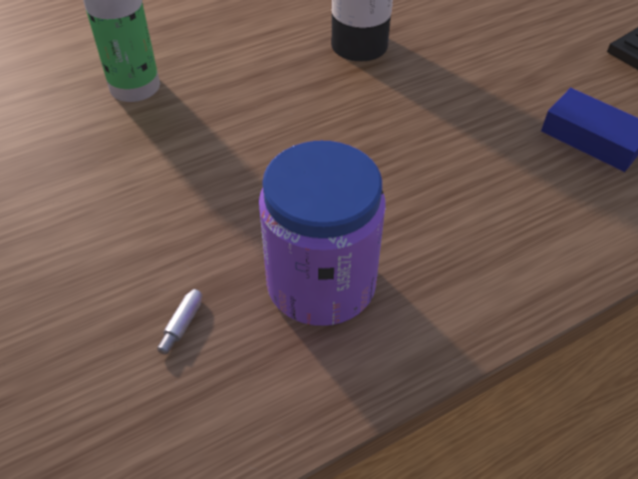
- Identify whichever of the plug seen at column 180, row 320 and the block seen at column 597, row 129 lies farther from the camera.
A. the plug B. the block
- B. the block
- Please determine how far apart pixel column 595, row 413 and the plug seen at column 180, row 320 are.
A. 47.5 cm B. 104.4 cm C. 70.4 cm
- B. 104.4 cm
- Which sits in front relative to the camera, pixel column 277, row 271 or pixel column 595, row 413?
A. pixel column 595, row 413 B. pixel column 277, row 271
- B. pixel column 277, row 271
